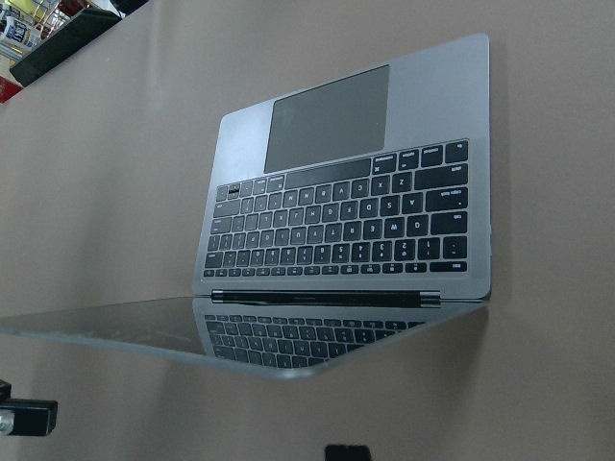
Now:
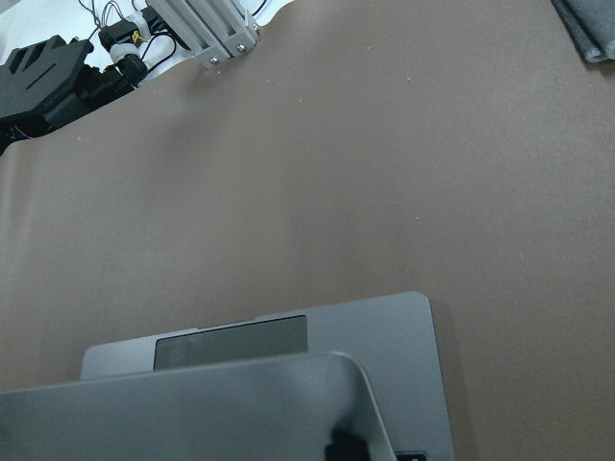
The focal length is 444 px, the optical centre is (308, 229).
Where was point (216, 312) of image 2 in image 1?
[320, 79]
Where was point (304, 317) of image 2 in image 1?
[387, 66]
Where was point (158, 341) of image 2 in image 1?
[275, 102]
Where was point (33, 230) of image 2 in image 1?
[179, 47]
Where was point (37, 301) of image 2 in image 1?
[185, 94]
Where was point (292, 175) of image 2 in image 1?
out of view
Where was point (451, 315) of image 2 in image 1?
[506, 50]
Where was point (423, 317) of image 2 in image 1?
[482, 51]
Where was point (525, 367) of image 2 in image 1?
[558, 77]
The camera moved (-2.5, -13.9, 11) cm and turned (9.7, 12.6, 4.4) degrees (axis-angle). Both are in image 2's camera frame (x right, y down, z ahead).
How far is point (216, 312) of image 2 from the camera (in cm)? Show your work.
Same point in image 1: (320, 79)
Lens distortion: small
Without the rotation = (320, 79) rotated by (-9.7, -12.6, -4.4) degrees = (214, 160)
Disparity in y = 160 - 312 = -152 px
Pixels from centre = 160 - 229 = -69 px
Depth = (focal length × move down - pixels from centre × move ahead) / disparity = (444 × (-13.9) - (-69) × 11) / (-152) = (-6171.6 - (-759)) / (-152) = -5412.6 / (-152) = 35.6 cm
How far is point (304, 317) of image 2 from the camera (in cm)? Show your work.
Same point in image 1: (387, 66)
Lens distortion: small
Without the rotation = (387, 66) rotated by (-9.7, -12.6, -4.4) degrees = (278, 147)
Disparity in y = 147 - 317 = -170 px
Pixels from centre = 147 - 229 = -82 px
Depth = (focal length × move down - pixels from centre × move ahead) / disparity = (444 × (-13.9) - (-82) × 11) / (-170) = (-6171.6 - (-902)) / (-170) = -5269.6 / (-170) = 31.0 cm
